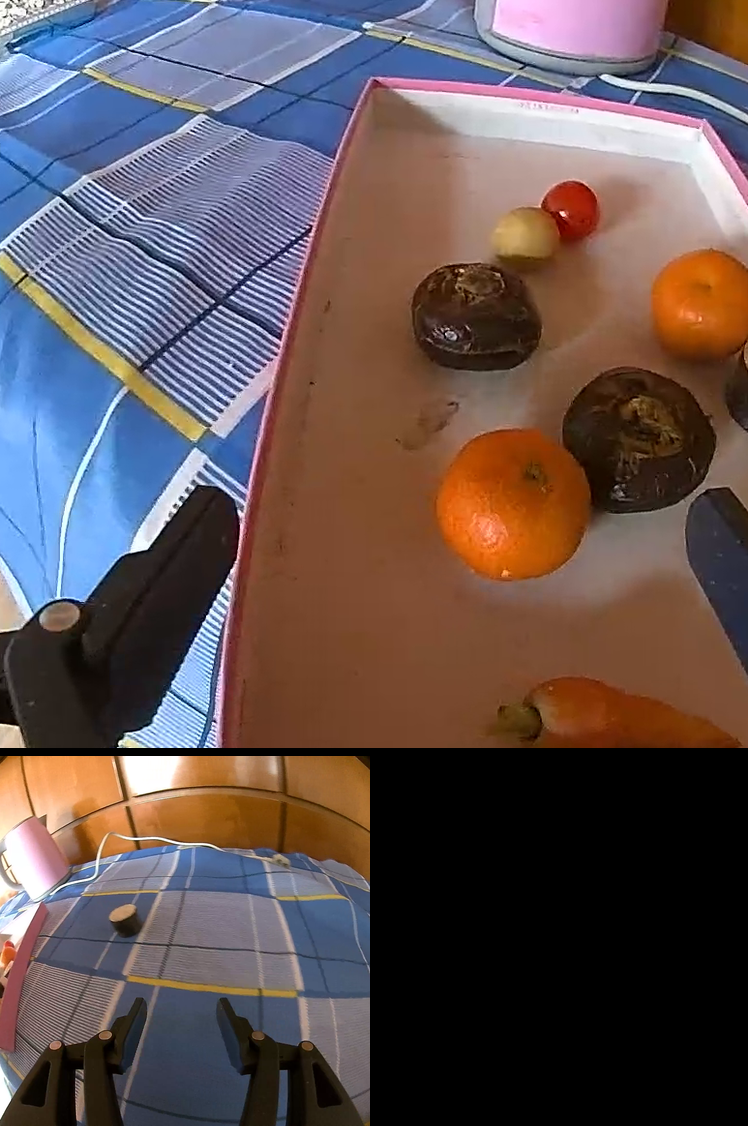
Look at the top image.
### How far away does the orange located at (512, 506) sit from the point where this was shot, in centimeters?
13.5

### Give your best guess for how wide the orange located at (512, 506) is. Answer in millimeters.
39

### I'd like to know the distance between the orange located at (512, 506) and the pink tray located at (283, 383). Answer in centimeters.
7.3

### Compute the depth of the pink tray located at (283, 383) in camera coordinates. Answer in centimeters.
16.4

